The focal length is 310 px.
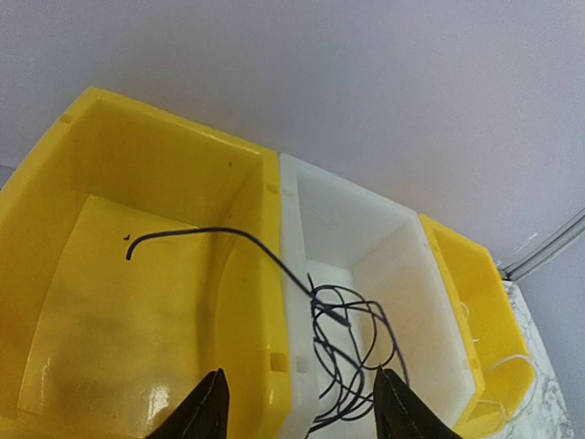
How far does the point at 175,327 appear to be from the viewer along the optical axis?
160 mm

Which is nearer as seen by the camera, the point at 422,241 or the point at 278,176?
the point at 278,176

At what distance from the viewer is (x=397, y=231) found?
0.225m

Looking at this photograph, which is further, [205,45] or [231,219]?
[231,219]

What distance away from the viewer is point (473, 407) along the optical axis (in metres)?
0.145

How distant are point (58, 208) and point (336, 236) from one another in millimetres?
182

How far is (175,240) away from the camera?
0.194 metres

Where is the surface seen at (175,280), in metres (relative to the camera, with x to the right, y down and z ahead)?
(-0.075, 0.034, 0.178)

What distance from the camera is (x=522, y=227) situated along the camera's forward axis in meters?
0.401

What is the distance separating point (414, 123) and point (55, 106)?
24.9 cm

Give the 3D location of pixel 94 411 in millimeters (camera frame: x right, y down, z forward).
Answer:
(-99, 90, 108)

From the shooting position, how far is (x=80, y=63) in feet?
0.422

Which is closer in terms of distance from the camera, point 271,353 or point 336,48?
point 271,353

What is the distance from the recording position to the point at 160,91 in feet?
0.520

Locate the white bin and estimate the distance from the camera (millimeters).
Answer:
(401, 247), 218 millimeters

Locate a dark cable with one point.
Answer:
(366, 338)

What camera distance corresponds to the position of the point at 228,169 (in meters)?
0.169

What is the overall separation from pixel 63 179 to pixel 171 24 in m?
0.097

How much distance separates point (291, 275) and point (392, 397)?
0.067m
